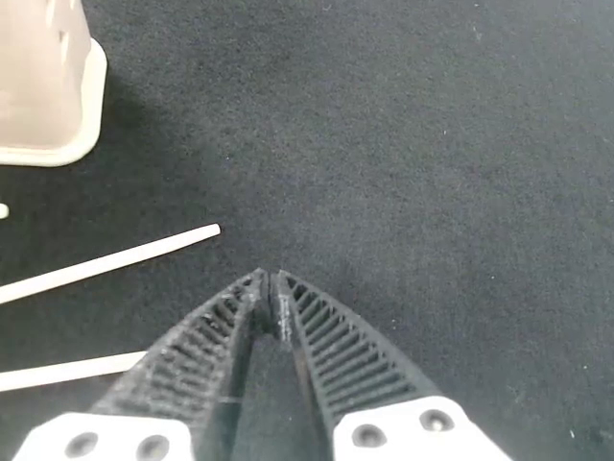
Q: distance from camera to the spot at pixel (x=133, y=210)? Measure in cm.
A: 17.9 centimetres.
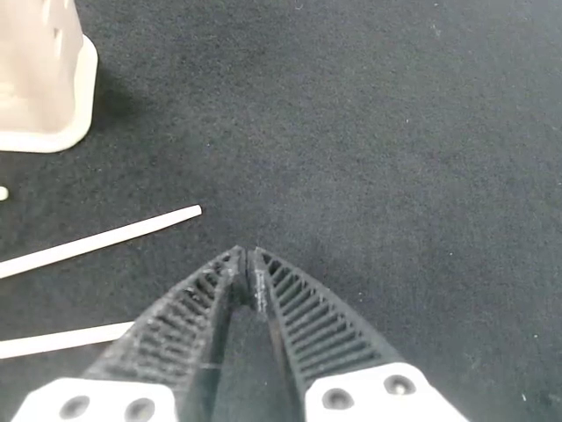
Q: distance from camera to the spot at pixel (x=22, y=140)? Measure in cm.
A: 17.5 centimetres.
